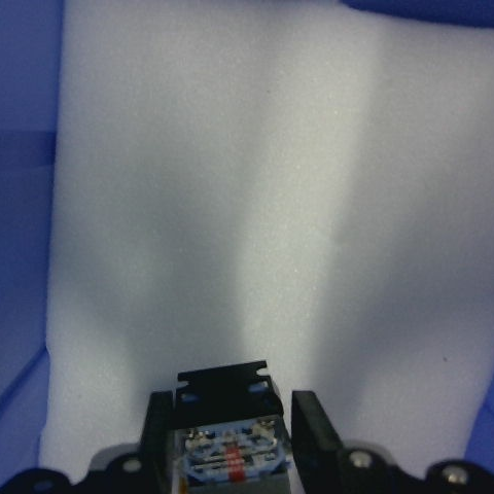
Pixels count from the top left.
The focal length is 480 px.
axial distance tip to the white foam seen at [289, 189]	0.8 in
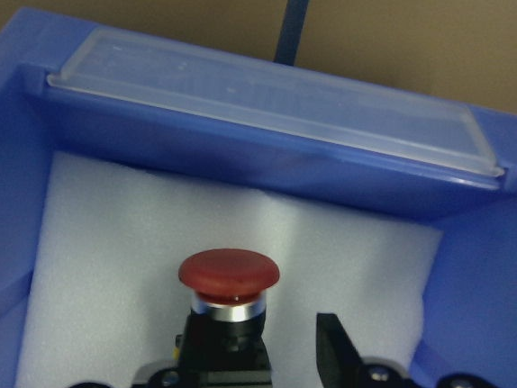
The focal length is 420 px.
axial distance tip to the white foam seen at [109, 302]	0.9 in
